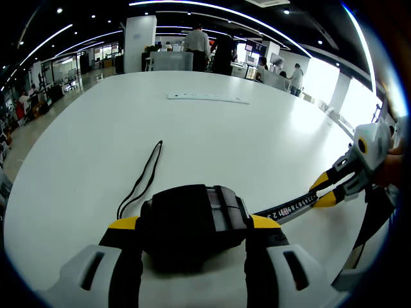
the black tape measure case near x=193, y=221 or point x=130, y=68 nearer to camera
The black tape measure case near x=193, y=221.
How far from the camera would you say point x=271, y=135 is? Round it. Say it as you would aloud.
Thirty-one centimetres.
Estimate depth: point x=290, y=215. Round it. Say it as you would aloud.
Fifteen centimetres.
